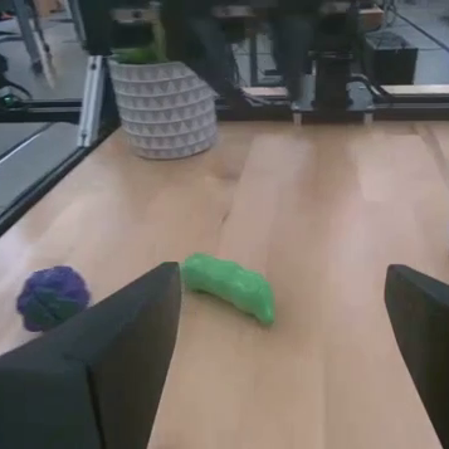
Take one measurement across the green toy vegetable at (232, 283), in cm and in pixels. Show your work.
Real size ≈ 2.8 cm
Endpoints: (224, 300), (240, 267)
Size in the image = √((240 - 224)² + (300 - 267)²) = 37 px
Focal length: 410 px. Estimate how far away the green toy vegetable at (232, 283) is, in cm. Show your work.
Distance from the camera = focal length · real size / size in the image = 410 · 2.8 / 37 = 31.0 cm
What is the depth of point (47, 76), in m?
3.699
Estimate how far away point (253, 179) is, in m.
0.494
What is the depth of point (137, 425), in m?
0.076
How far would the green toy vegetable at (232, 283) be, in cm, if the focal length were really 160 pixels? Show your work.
Distance from the camera = focal length · real size / size in the image = 160 · 2.8 / 37 = 12.1 cm
